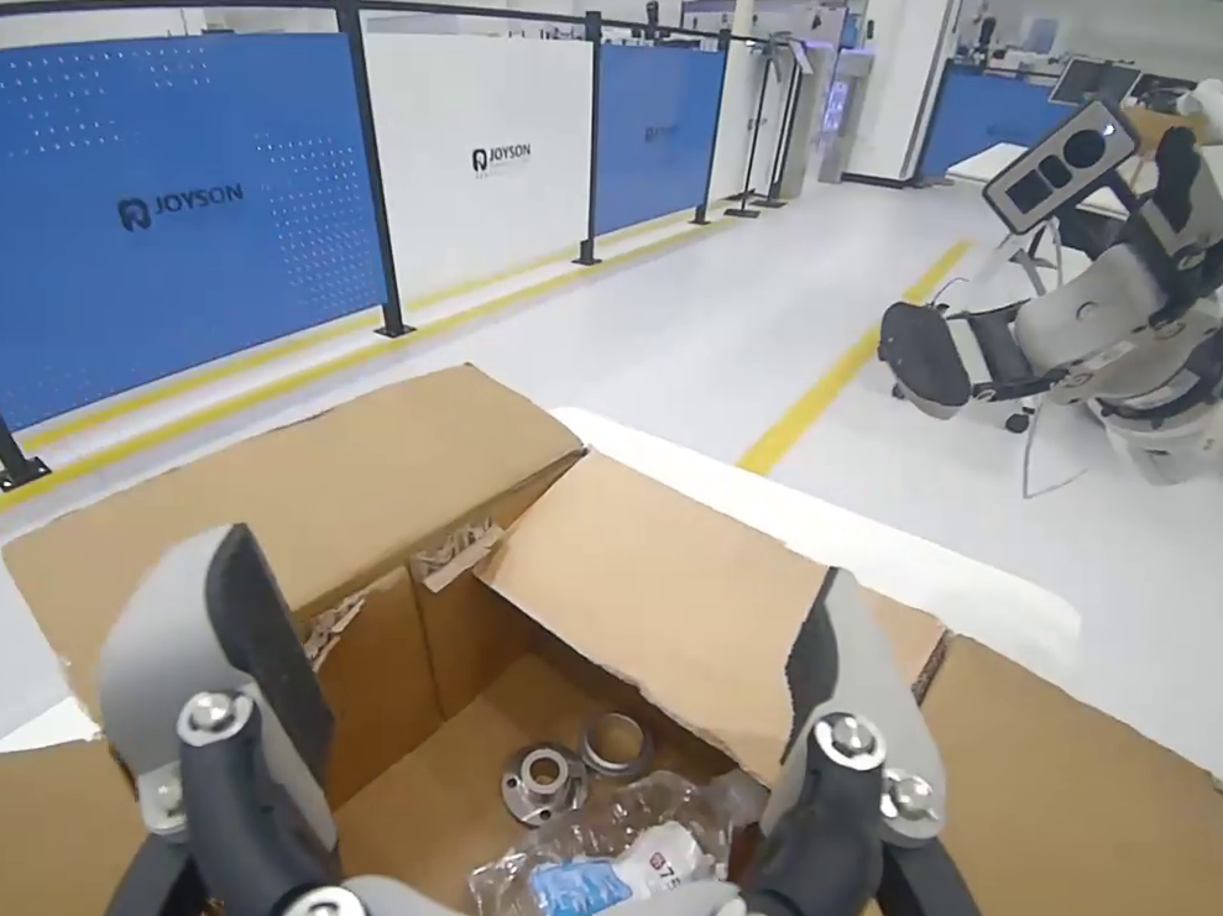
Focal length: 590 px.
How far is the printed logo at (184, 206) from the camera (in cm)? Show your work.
Physical span: about 38.6 cm
Endpoints: (119, 216), (242, 198)
Span in pixels = sqrt((242 - 119)^2 + (216 - 198)^2) = 124 px
Distance = focal length * physical span / span in pixels = 590 * 38.6 / 124 = 183.7 cm
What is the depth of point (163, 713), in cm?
8.2
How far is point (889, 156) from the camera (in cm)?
459.8
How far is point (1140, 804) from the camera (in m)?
0.216
